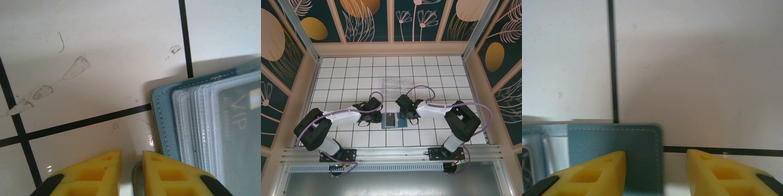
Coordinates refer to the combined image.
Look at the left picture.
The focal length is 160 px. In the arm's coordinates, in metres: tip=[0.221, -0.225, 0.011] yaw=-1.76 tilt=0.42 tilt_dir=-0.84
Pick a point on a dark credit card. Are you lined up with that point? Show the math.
Dark credit card: pixel (240, 122)
Where the gripper would land: (130, 154)
Error right in the image ≈ 0.061 m
Error up in the image ≈ 0.021 m
Image right, in the arm's axes = (cos(yaw), sin(yaw)) = (cos(-1.76), sin(-1.76)) = (-0.188, -0.982)
Image up, in the arm's axes = (-sin(yaw), cos(yaw)) = (0.982, -0.188)
Move = error right × image right + error up × image up = 0.061 × (-0.188, -0.982) + 0.021 × (0.982, -0.188) = (0.009, -0.064) m
Goal = tip + move = (0.221, -0.225) + (0.009, -0.064) = (0.230, -0.289) m
Length of the move = √(0.009² + (-0.064)²) = 0.065 m
Lined up (within 0.02 m)? 0.065 ≥ 0.02, so no
